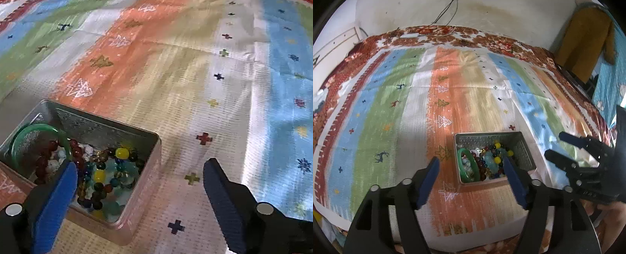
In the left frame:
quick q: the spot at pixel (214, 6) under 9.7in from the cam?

no

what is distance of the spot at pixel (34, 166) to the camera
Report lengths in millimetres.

244mm

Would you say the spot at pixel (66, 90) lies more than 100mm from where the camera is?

yes

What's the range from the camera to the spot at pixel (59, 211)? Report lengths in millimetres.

87mm

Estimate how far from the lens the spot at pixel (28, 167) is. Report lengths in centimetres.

23.3cm

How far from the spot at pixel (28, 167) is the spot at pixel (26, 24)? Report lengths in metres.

0.402m

